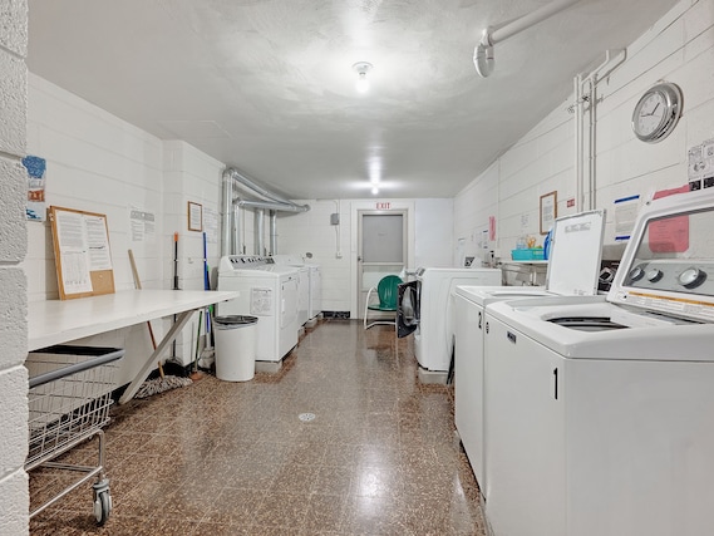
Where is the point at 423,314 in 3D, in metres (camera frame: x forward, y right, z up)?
(3.14, 0.58, -0.41)

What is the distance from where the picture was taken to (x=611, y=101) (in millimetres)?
1935

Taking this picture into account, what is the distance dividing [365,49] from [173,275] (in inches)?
101

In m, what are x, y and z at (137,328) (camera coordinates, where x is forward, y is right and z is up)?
(2.91, -1.79, -0.49)

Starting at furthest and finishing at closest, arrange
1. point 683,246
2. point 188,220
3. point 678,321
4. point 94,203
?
1. point 188,220
2. point 94,203
3. point 683,246
4. point 678,321

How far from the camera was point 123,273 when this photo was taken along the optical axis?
2.83m

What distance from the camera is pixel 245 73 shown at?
81.5 inches

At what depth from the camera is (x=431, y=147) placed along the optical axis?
136 inches

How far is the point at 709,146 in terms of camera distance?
4.45 feet

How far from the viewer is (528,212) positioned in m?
3.01

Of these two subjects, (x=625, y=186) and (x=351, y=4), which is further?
(x=625, y=186)

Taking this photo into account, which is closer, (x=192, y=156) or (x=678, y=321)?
(x=678, y=321)

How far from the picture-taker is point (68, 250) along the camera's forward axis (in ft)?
7.65

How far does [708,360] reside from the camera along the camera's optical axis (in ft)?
2.36

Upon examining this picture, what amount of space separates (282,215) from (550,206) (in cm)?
457

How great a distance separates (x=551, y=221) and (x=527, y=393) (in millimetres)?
2026

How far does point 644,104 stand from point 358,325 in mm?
4582

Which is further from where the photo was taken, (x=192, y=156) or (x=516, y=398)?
(x=192, y=156)

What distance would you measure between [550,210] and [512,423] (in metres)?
2.01

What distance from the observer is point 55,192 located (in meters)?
2.31

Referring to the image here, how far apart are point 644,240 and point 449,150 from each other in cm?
242

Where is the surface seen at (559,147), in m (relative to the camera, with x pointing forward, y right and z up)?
(2.52, 1.42, 0.85)

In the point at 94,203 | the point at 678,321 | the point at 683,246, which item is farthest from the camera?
the point at 94,203
